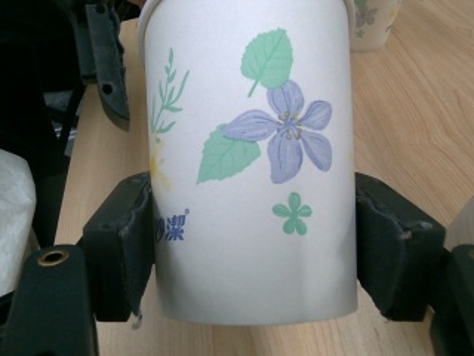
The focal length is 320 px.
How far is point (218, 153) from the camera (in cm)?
7.4
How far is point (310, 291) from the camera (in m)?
0.073
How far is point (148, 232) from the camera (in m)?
0.084
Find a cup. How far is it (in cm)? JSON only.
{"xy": [246, 58], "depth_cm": 7.2}
